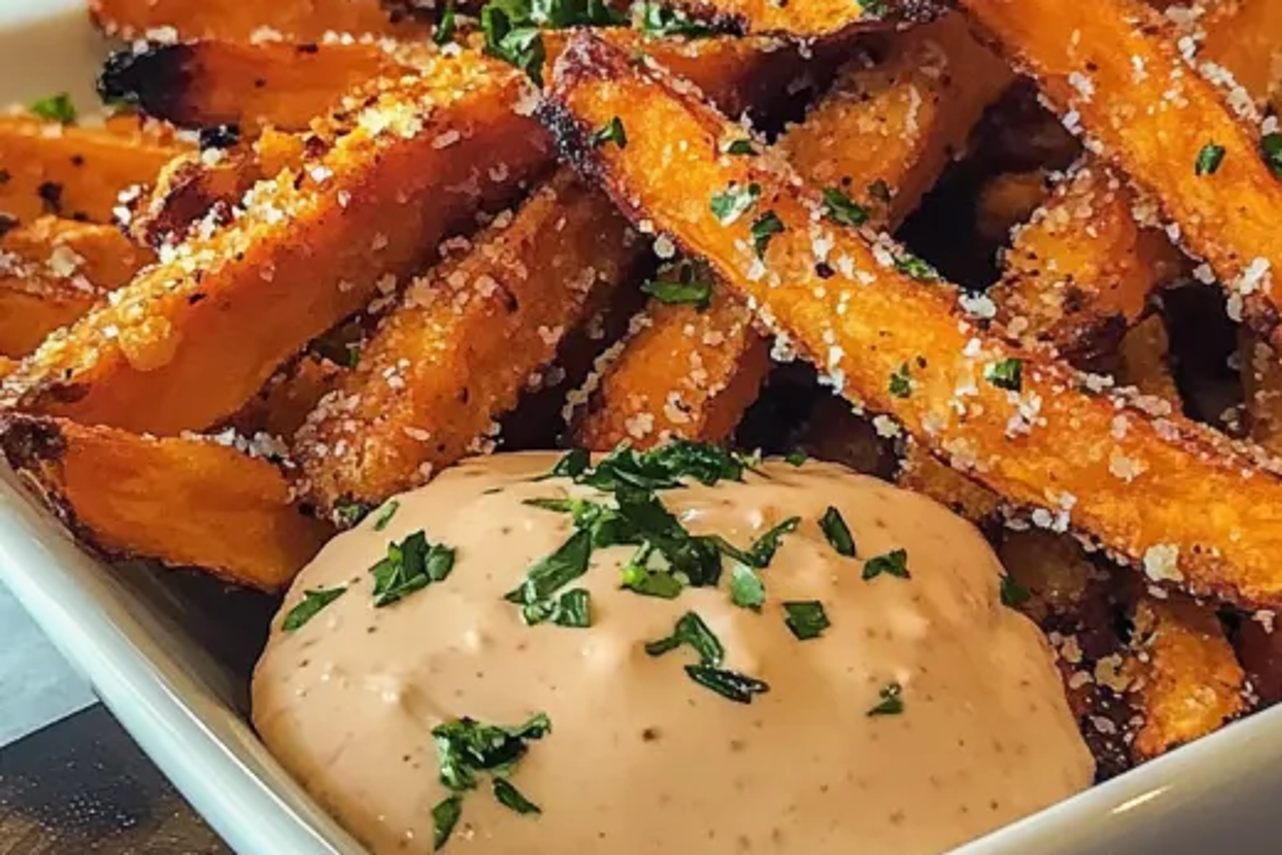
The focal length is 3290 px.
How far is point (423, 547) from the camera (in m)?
0.22
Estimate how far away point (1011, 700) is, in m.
0.22
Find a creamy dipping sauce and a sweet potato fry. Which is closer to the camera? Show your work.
Creamy dipping sauce: at (660, 735), depth ≈ 20.9 cm
Sweet potato fry: at (1078, 38), depth ≈ 23.6 cm
Compare the depths: 20.9 < 23.6
Closer: creamy dipping sauce
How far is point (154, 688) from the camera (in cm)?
21.6
